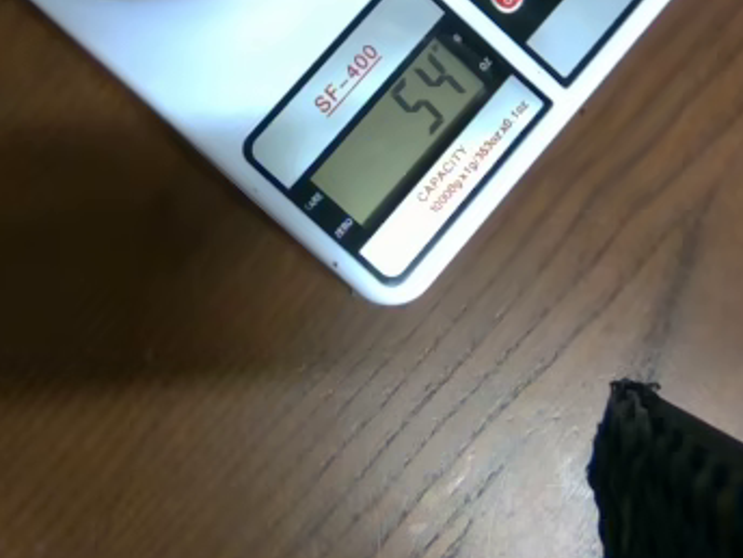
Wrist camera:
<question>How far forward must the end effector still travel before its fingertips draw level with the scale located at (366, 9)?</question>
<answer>Around 0.118 meters.</answer>
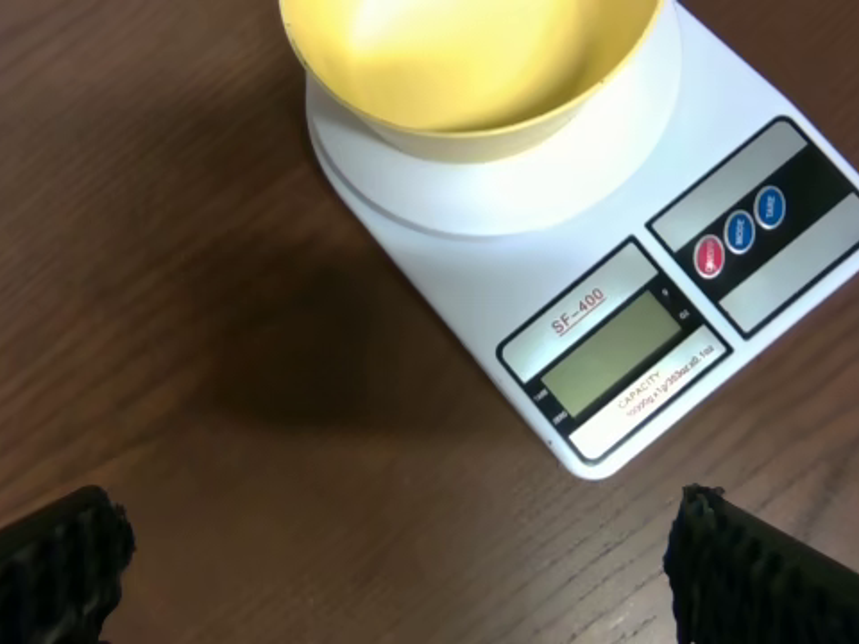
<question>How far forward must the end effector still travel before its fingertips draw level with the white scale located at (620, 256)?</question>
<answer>Around 0.132 meters.</answer>
